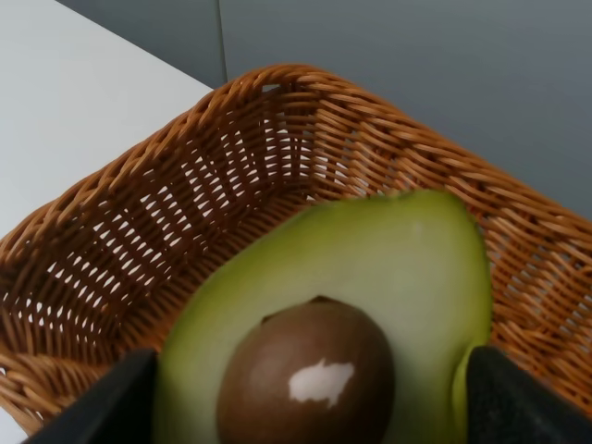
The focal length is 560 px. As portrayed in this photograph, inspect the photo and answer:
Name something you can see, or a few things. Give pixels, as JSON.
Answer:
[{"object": "halved avocado", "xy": [370, 267]}]

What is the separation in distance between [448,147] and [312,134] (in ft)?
0.239

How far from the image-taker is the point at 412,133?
0.839ft

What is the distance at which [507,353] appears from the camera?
0.818ft

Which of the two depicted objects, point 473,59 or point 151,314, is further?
point 473,59

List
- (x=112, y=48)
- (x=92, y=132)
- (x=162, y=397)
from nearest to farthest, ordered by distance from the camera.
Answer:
(x=162, y=397)
(x=92, y=132)
(x=112, y=48)

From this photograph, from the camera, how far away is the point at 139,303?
0.858ft

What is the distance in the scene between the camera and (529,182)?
44.2cm

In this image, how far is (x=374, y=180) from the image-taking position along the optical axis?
0.918ft

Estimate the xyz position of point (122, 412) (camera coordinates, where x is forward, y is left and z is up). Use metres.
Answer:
(0.095, 0.029, -0.031)

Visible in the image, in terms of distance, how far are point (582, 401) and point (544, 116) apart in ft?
0.747

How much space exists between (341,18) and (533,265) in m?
0.302

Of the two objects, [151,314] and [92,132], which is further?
[92,132]

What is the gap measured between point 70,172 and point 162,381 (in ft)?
0.793

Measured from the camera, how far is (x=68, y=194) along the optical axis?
8.84 inches

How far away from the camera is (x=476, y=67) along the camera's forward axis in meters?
0.408

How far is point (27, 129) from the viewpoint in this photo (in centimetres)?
33.8

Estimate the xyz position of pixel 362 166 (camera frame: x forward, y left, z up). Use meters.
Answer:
(0.281, -0.034, 0.030)
